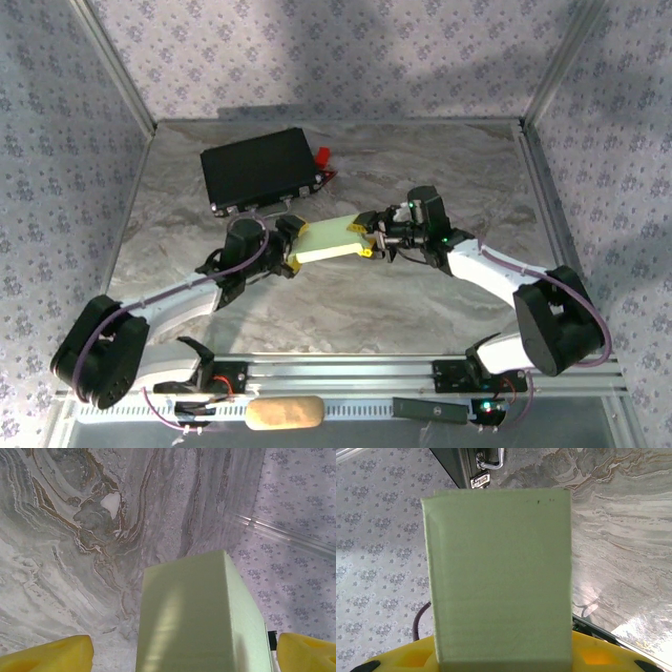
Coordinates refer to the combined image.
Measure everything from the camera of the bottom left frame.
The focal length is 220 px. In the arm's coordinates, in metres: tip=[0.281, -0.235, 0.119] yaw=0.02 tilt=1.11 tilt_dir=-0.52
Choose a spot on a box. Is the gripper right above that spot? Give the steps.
Box: at (194, 625)
Spot straight below the gripper: (27, 553)
Offset right in the image ≈ 0.003 m
Offset up in the image ≈ 0.021 m, ignoring height (the point only appears below the landing spot because of the viewpoint)
Image right, in the arm's axes = (cos(yaw), sin(yaw)) = (cos(0.02), sin(0.02)) = (1.000, 0.020)
Image up, in the arm's axes = (-sin(yaw), cos(yaw)) = (-0.020, 1.000)
Move = offset right × image right + offset up × image up = 0.003 × (1.000, 0.020) + 0.021 × (-0.020, 1.000) = (0.003, 0.021) m
Goal = tip + move = (0.281, -0.235) + (0.003, 0.021) = (0.284, -0.214) m
Distance to move = √(0.003² + 0.021²) = 0.021 m
Lined up (within 0.02 m)? 0.021 ≥ 0.02, so no
